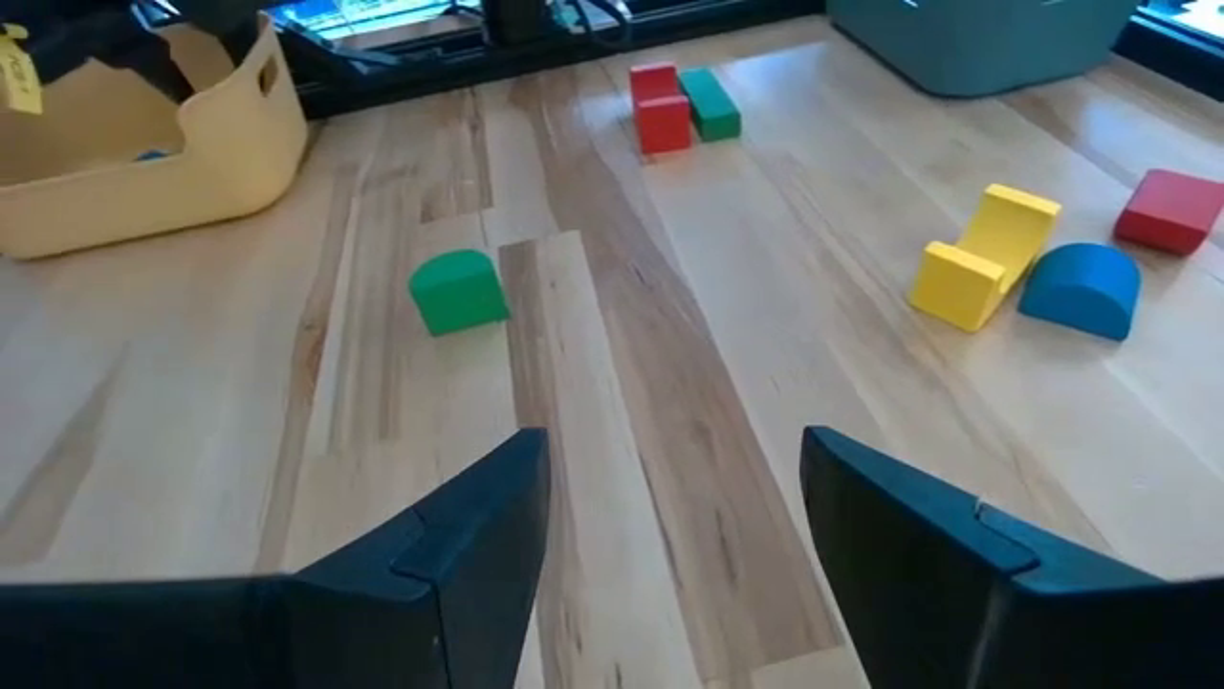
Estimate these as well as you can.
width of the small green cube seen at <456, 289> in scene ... 3.9 cm
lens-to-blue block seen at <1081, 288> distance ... 23.6 cm
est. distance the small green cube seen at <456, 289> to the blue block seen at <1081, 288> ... 25.1 cm
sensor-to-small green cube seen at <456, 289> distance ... 27.3 cm
